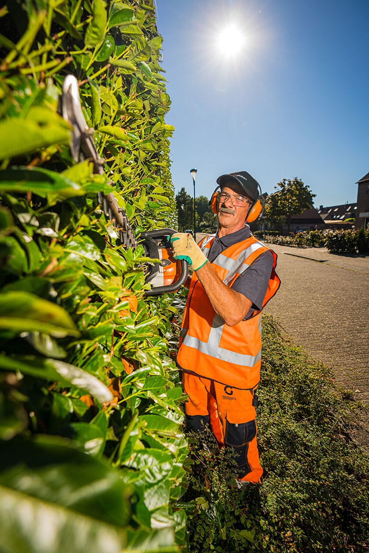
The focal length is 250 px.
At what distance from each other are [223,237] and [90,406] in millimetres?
2317

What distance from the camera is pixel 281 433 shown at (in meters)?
2.86

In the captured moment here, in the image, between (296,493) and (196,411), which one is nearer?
(296,493)

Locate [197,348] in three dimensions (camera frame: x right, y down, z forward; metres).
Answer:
(0.13, 0.72, 2.51)

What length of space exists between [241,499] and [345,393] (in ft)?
9.42

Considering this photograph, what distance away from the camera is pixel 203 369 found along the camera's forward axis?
2459 millimetres

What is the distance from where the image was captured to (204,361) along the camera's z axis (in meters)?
2.44

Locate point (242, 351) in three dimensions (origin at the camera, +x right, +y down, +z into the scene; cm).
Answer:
(53, 68, 232)

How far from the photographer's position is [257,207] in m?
2.91

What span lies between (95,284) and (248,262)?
1.75m

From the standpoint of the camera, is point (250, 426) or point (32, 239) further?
point (250, 426)

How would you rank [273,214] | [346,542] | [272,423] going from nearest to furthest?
[346,542], [272,423], [273,214]

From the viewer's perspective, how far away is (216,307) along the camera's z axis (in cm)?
198

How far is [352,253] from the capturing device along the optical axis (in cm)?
2073

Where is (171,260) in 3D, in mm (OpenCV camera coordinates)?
(-109, -132, 2108)

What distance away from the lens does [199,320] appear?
2516mm

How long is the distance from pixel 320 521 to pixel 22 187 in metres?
2.91

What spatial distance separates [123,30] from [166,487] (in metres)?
1.61

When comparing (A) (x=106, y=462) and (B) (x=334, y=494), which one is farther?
(B) (x=334, y=494)

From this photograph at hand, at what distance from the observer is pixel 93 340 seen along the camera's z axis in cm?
65

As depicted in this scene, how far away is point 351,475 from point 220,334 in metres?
1.85

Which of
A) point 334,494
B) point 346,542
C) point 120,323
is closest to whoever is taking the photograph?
point 120,323

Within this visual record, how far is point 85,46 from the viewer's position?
72 cm
